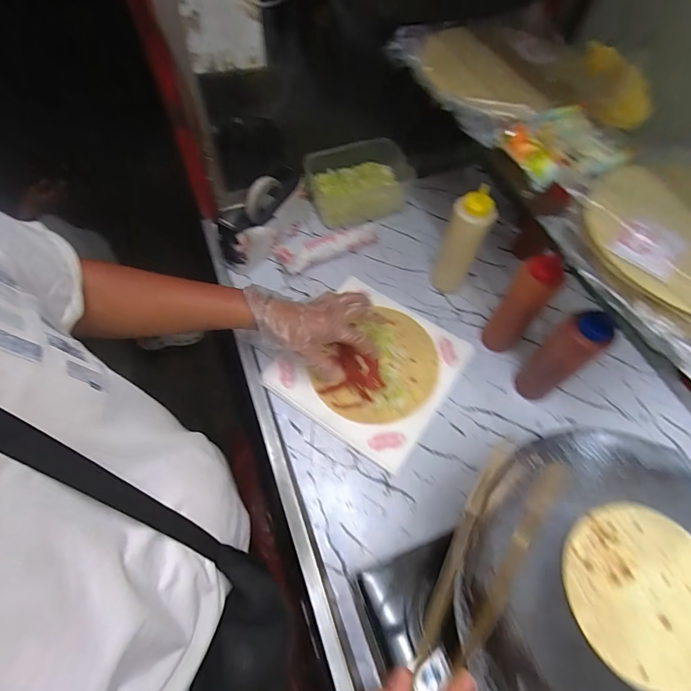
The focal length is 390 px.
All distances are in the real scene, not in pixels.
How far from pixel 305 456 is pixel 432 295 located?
375mm

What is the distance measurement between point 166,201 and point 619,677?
99.2 centimetres

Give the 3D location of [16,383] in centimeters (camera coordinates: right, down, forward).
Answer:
(-19.7, 2.3, 23.3)

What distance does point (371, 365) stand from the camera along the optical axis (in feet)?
2.02

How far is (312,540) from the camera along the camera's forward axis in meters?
0.51

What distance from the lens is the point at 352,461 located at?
1.845ft

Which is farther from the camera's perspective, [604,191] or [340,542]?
[340,542]

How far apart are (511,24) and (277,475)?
0.76 meters

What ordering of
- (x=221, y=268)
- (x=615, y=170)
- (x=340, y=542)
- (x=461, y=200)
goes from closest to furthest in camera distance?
(x=615, y=170) → (x=340, y=542) → (x=461, y=200) → (x=221, y=268)

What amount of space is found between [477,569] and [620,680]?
5.77 inches

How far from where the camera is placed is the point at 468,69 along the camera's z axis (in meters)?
0.63

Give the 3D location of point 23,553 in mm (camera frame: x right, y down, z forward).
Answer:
(-174, 112, 210)

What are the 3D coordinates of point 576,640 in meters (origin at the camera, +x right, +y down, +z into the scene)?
(0.215, 0.275, 0.363)

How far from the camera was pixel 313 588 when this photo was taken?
481 mm

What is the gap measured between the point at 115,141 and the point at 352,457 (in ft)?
2.37

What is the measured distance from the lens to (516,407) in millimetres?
613

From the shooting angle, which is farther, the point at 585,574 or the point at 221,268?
the point at 221,268

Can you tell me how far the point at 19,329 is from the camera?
0.25 m

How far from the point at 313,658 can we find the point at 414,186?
33.45 inches

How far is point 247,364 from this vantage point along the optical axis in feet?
2.06

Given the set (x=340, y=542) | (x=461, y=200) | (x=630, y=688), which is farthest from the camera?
(x=461, y=200)

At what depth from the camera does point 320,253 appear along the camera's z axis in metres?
0.72

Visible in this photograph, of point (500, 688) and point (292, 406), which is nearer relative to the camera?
point (500, 688)
